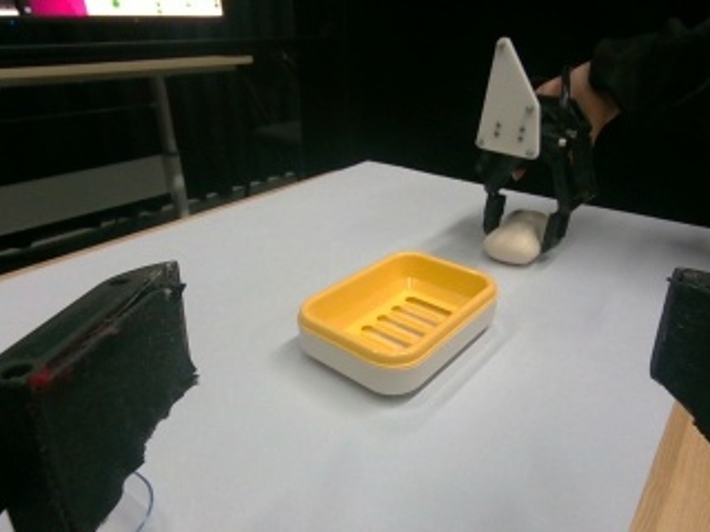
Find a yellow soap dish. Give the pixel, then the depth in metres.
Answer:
(398, 322), 0.345 metres

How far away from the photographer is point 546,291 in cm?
40.3

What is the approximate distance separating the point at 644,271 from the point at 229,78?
7.627ft

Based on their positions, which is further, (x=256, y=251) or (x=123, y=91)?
(x=123, y=91)

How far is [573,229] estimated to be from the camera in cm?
52.6

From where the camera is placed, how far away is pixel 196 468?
249 mm

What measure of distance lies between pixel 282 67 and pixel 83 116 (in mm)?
1003

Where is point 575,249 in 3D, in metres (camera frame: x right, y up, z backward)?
(0.224, 0.017, -0.478)

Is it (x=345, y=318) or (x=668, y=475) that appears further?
(x=345, y=318)

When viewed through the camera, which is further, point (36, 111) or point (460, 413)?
point (36, 111)

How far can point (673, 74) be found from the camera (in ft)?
1.27

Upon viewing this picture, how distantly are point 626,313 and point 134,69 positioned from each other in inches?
49.88

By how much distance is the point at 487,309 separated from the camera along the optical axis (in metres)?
0.33

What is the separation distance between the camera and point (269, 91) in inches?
99.82

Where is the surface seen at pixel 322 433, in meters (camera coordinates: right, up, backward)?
(-0.018, -0.093, -0.267)

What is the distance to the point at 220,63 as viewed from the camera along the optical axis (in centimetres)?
137.4

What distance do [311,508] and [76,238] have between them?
2.40 meters

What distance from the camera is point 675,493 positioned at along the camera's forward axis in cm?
22.4

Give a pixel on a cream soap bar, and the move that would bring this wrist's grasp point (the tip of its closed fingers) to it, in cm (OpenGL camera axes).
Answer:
(518, 236), offset (13.5, 3.5, -32.3)
